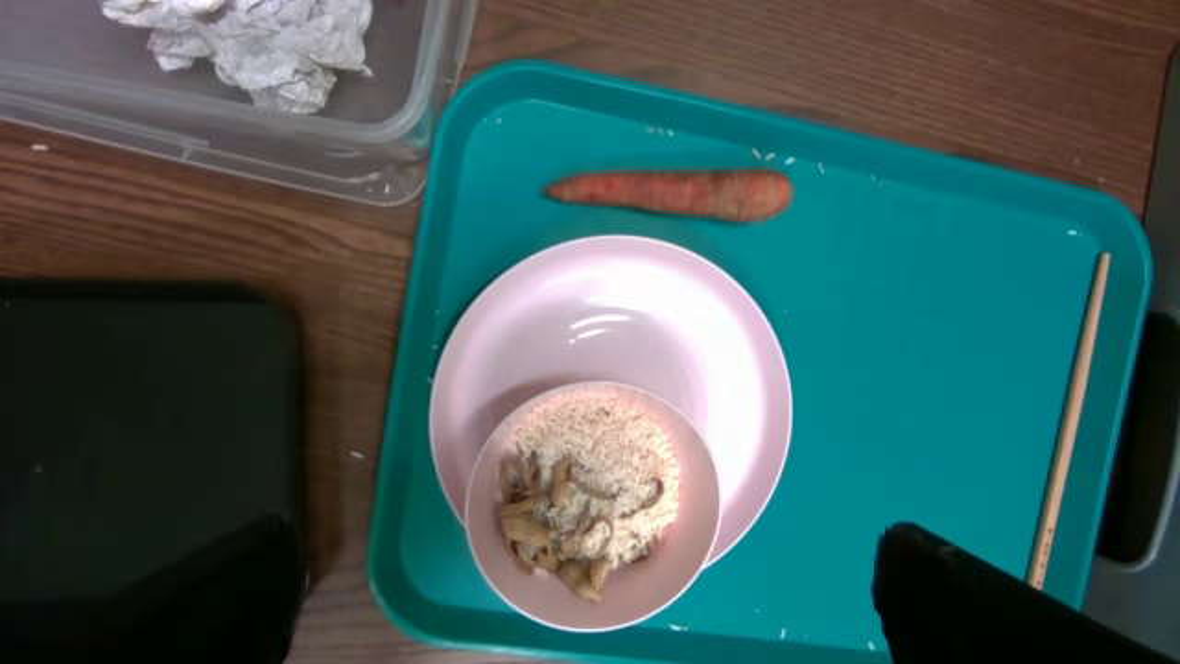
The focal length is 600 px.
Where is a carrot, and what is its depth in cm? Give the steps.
Pixel: (743, 196)
Endpoints: (548, 196), (791, 196)
Apparent span = 791 - 548 = 243 px
Physical span: about 12.3 cm
Depth = focal length * physical span / apparent span = 600 * 12.3 / 243 = 30.4 cm
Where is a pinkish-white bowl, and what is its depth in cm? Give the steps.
Pixel: (646, 587)
Endpoints: (465, 507), (719, 507)
Apparent span = 719 - 465 = 254 px
Physical span: about 12.6 cm
Depth = focal length * physical span / apparent span = 600 * 12.6 / 254 = 29.8 cm
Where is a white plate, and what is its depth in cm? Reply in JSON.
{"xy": [616, 310], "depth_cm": 31.5}
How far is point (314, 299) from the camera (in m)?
0.301
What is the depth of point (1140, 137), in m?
0.357
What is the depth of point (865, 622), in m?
0.351
